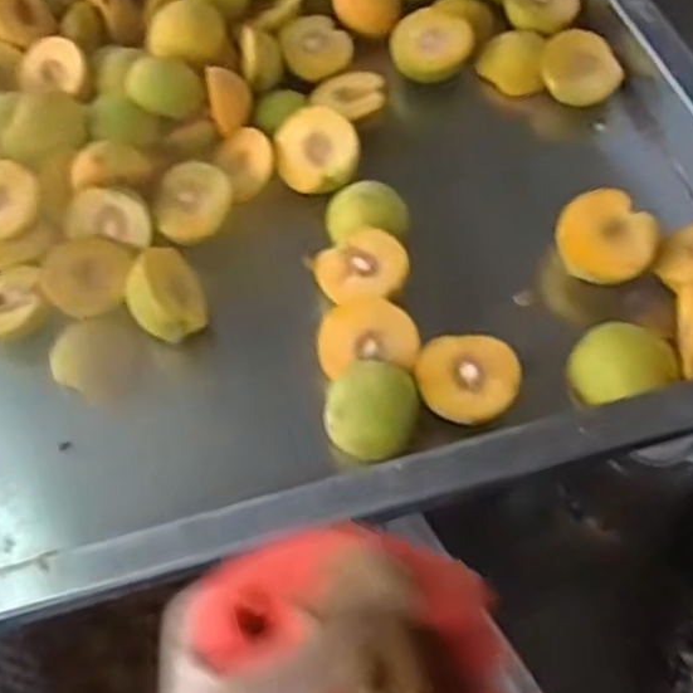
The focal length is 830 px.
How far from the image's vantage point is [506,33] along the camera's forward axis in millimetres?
669

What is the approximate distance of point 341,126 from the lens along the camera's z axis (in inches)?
23.42

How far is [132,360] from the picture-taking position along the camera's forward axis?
0.558 meters

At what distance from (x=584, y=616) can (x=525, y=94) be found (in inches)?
19.65

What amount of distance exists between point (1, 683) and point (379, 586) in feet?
1.808

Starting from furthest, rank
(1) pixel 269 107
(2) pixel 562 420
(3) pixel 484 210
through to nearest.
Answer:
(3) pixel 484 210
(1) pixel 269 107
(2) pixel 562 420

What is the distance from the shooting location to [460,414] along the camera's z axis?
0.490 metres

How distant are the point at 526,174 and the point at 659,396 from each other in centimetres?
26.7

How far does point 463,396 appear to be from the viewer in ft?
1.616

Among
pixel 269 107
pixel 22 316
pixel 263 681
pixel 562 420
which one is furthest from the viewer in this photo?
pixel 269 107

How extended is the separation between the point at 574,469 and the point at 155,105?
0.525 meters

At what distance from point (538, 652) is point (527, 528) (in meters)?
0.117

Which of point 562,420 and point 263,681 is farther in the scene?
point 562,420

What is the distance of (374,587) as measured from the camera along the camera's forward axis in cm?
28.1

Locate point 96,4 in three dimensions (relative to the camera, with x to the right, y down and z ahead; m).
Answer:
(-0.213, -0.291, 0.675)

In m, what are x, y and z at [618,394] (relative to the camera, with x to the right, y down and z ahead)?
(0.161, 0.027, 0.501)

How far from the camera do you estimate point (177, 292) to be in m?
0.537

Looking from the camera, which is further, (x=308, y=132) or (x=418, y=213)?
(x=418, y=213)

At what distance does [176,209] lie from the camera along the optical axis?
580 millimetres

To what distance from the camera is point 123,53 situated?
63.9 cm

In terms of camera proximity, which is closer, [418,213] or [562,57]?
[562,57]

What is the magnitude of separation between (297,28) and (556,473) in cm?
49.6

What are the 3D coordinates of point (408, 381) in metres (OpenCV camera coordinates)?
(0.036, 0.020, 0.493)
